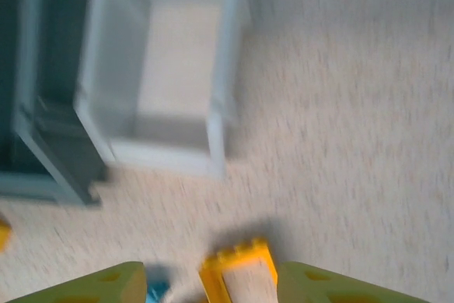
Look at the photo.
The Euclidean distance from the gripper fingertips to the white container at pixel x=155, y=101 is 24 centimetres.
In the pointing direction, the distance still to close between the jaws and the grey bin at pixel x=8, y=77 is 28 centimetres.
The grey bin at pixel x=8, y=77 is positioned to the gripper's left.
